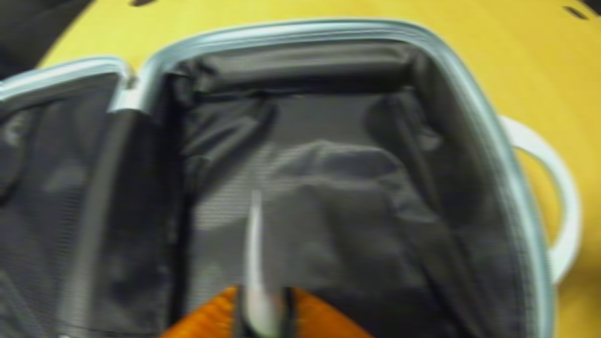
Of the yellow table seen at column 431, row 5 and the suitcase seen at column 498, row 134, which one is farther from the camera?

the yellow table

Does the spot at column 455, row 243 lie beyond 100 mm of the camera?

yes

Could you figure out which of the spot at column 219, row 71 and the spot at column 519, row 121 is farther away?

the spot at column 519, row 121

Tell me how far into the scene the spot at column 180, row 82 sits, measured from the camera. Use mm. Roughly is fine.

roughly 224 mm

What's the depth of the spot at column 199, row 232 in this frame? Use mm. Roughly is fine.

roughly 198 mm

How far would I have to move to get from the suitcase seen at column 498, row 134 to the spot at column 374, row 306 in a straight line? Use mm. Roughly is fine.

roughly 134 mm

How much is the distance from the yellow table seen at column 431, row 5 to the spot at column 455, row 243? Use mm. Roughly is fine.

roughly 398 mm

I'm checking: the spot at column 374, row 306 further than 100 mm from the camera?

yes

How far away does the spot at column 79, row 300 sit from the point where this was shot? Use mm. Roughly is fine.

roughly 109 mm

